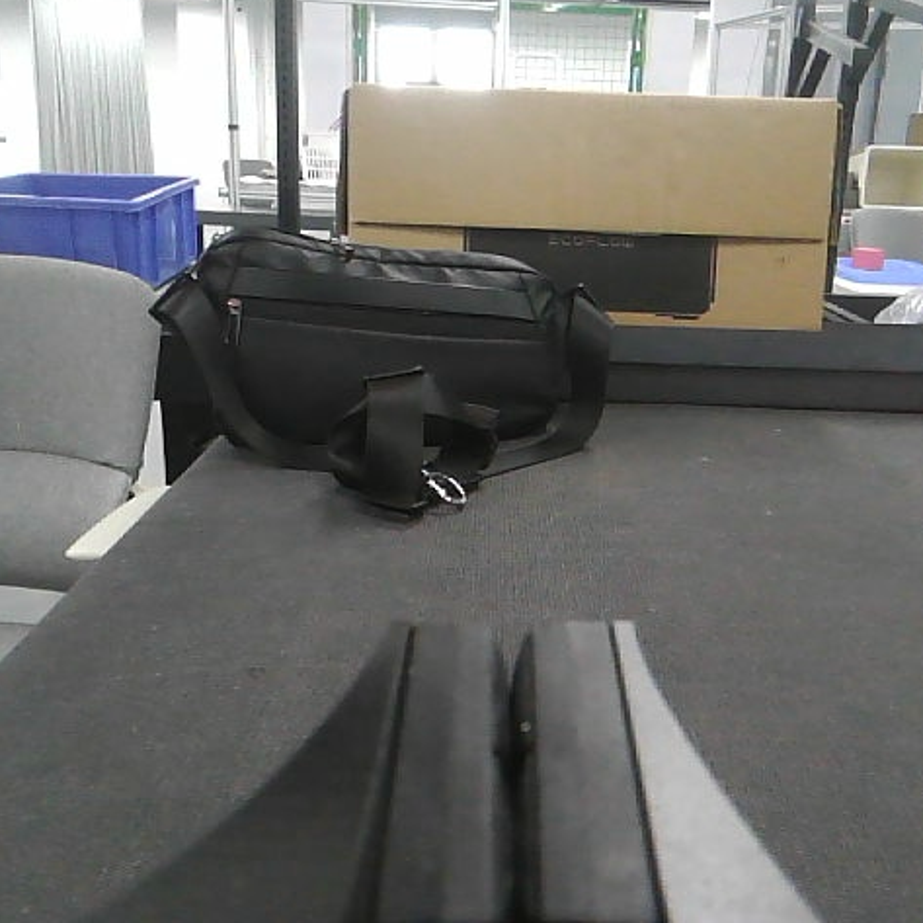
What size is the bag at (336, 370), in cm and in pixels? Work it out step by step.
True size: about 31.8 cm
Edges: (191, 354), (602, 400)
Size in the image = sqrt((602 - 191)^2 + (400 - 354)^2) = 414 px
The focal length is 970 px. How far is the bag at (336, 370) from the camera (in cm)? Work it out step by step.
Distance from the camera = focal length * true size / size in the image = 970 * 31.8 / 414 = 74.5 cm
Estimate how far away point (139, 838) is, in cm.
33.9
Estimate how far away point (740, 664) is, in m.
0.457
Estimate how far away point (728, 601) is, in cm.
52.1
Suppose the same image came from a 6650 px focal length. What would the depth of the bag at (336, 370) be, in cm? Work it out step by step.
Distance from the camera = focal length * true size / size in the image = 6650 * 31.8 / 414 = 510.8 cm
